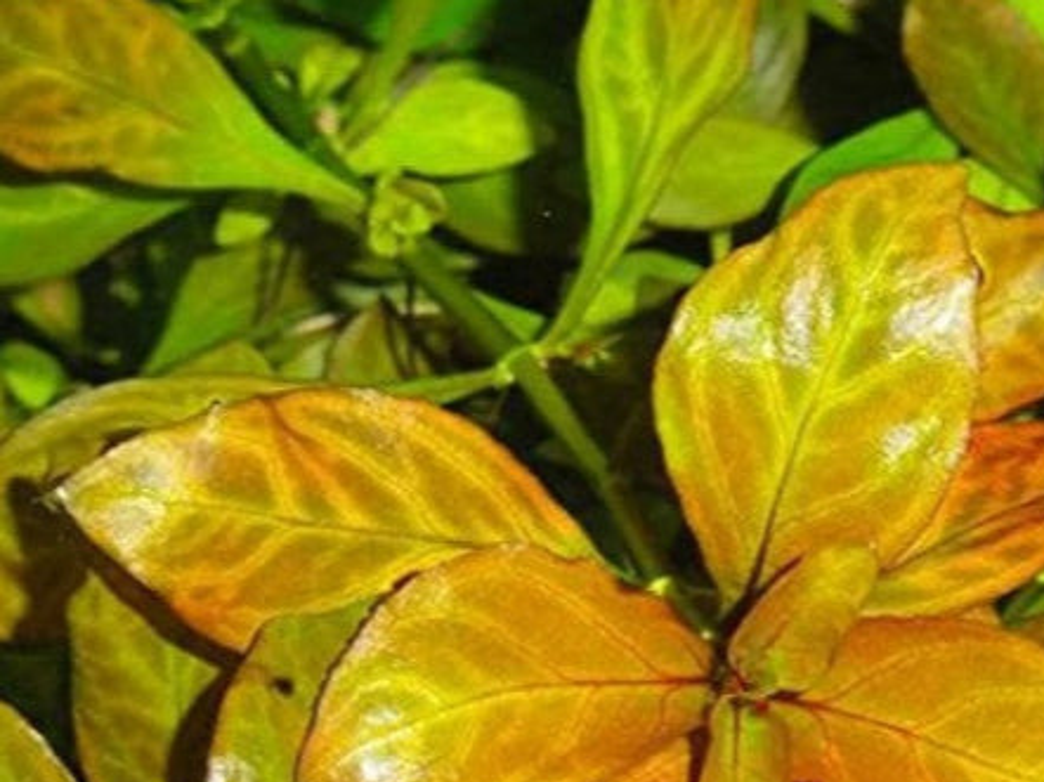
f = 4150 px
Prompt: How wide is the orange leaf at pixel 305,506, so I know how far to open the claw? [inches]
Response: 0.5 inches

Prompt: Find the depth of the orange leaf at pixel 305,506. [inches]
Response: 9.2 inches

